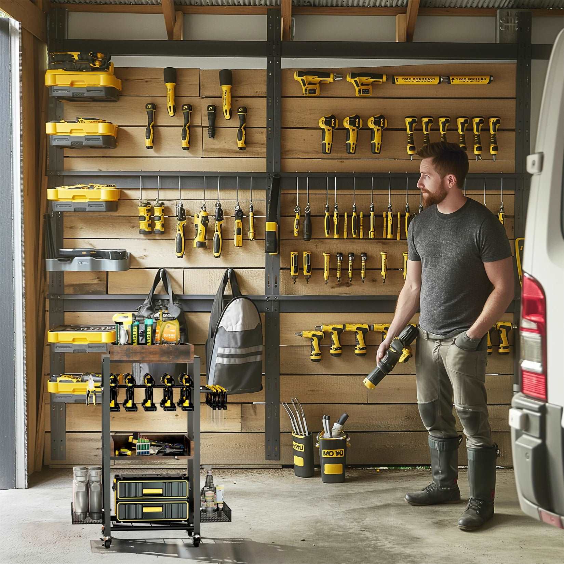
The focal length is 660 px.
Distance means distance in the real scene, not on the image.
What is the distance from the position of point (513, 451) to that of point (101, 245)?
3.19 meters

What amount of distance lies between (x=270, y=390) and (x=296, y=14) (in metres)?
2.57

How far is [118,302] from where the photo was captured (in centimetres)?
452

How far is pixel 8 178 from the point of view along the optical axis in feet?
13.3

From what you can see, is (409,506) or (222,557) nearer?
(222,557)

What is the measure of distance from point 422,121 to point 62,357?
2913mm

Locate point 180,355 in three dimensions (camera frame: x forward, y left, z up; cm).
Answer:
(320, 49, -35)

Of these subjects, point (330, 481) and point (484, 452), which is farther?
point (330, 481)

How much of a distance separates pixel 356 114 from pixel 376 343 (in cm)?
157

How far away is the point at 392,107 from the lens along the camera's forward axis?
177 inches

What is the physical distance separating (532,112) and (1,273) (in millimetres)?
3624

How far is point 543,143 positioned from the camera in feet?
7.15

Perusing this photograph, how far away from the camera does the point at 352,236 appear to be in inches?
175

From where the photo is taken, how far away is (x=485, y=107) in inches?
178

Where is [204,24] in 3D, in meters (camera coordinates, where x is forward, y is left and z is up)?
(4.52, 0.53, 1.76)

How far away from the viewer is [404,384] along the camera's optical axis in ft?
15.0

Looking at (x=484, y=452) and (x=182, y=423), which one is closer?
(x=484, y=452)

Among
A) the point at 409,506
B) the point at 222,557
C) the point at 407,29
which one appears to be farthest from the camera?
the point at 407,29

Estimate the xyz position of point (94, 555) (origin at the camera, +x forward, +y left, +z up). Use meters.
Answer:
(3.10, 0.88, -1.28)

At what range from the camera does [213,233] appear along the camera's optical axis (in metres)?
4.53

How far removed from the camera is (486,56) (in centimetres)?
444

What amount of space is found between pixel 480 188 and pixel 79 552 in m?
3.31

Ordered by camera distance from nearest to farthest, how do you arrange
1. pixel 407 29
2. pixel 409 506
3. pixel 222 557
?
pixel 222 557, pixel 409 506, pixel 407 29
